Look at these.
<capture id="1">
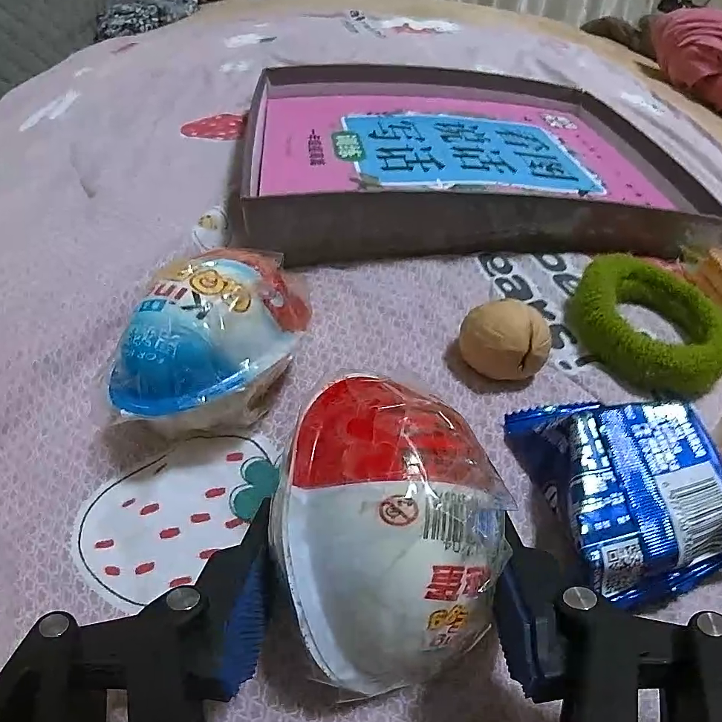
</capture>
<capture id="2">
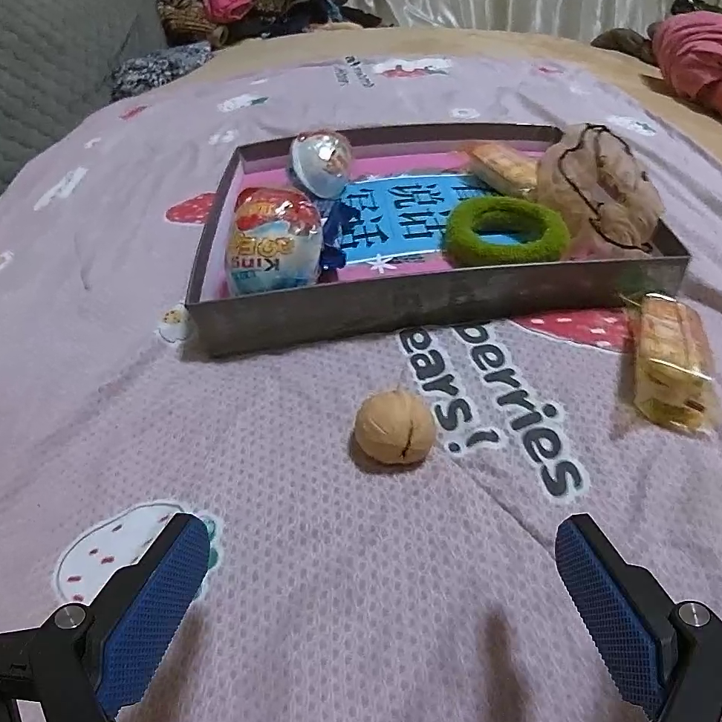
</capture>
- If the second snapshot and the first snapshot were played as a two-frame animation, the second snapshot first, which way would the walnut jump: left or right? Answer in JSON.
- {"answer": "right"}
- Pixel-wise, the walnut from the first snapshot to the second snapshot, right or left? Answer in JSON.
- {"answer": "left"}
